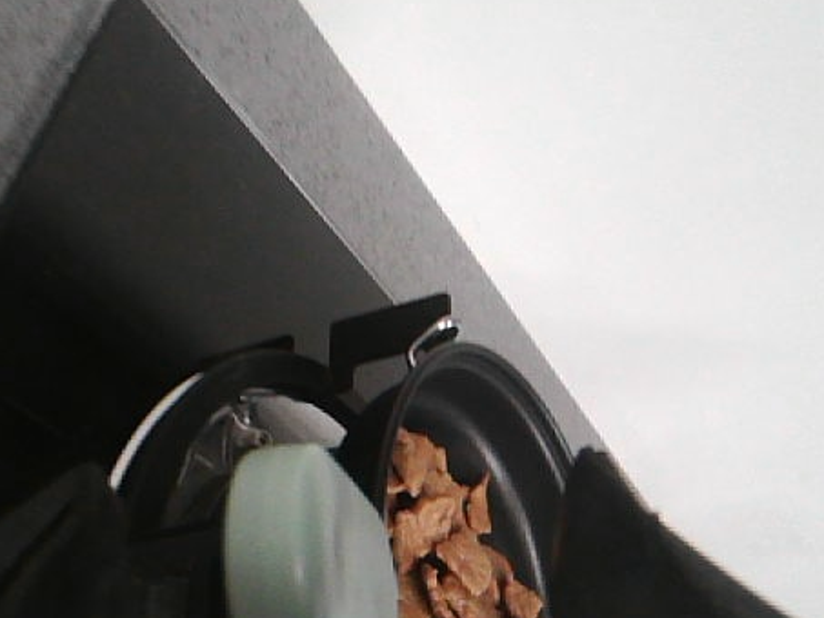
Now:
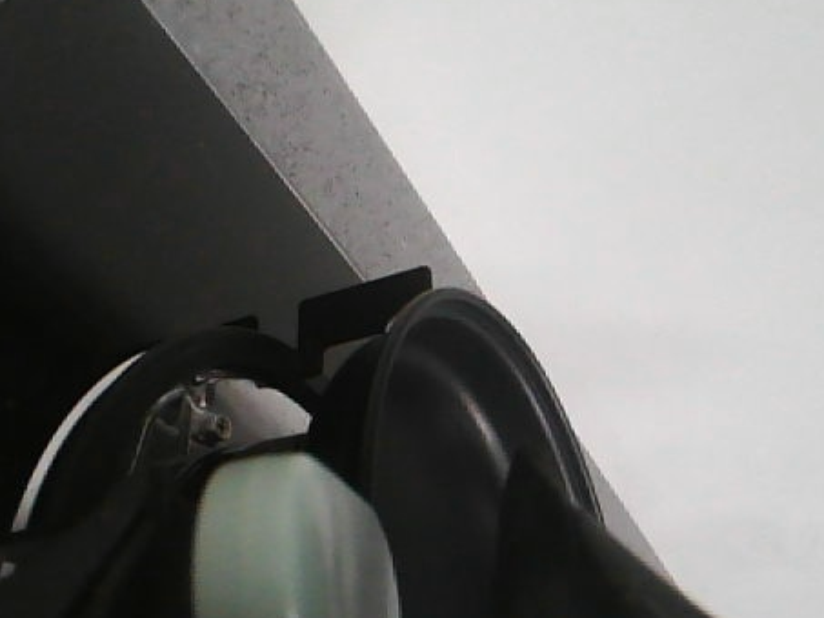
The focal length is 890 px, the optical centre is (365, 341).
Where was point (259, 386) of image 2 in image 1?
[295, 401]
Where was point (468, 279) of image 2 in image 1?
[487, 285]
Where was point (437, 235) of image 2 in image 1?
[458, 244]
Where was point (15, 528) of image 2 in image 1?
hidden
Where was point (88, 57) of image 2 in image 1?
[143, 113]
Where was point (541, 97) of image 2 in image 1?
[555, 120]
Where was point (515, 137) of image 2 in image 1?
[532, 156]
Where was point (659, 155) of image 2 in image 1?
[668, 172]
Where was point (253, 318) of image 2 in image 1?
[290, 338]
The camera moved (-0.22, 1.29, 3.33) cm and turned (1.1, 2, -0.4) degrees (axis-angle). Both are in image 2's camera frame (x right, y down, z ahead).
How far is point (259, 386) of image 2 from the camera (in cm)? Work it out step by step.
Same point in image 1: (295, 401)
Lens distortion: small
Corrected for the turn = (295, 401) rotated by (-1.1, -2, 0.4) degrees = (263, 418)
Disparity in y = 418 − 386 = 32 px
Pixels from centre = 418 − 341 = 77 px
Depth = (focal length × move down − pixels from centre × move ahead) / disparity = (890 × 1.29 − 77 × 3.33) / 32 = (1148.1 − 256.41) / 32 = 891.69 / 32 = 27.9 cm
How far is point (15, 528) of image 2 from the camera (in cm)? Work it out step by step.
Same point in image 1: hidden, so can't triangulate
Depth by eye ≈ 19.7 cm
